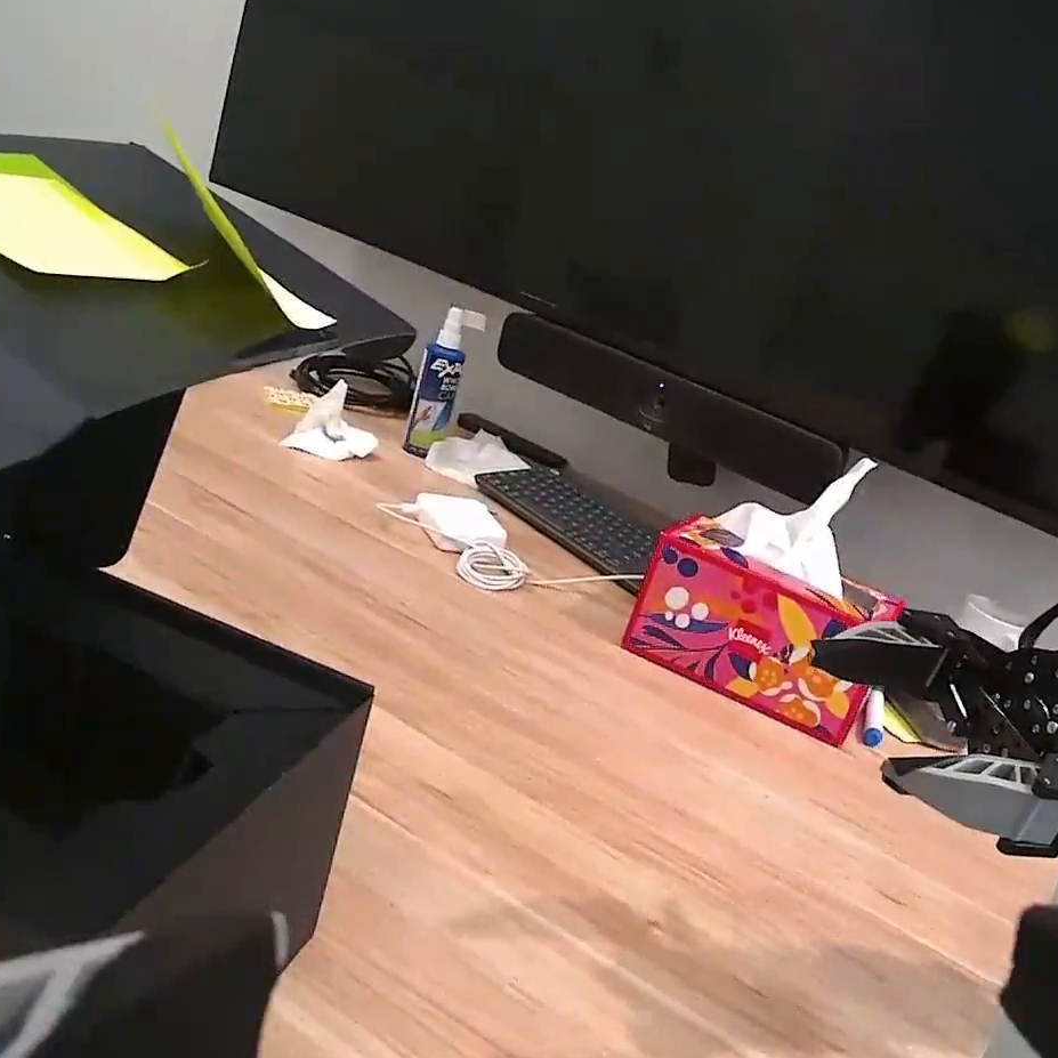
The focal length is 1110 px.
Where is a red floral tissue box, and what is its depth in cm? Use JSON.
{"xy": [720, 619], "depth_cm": 101.1}
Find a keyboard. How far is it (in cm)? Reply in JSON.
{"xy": [579, 517], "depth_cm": 132.5}
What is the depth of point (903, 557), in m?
1.36
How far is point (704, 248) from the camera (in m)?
1.26
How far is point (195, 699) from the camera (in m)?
0.48
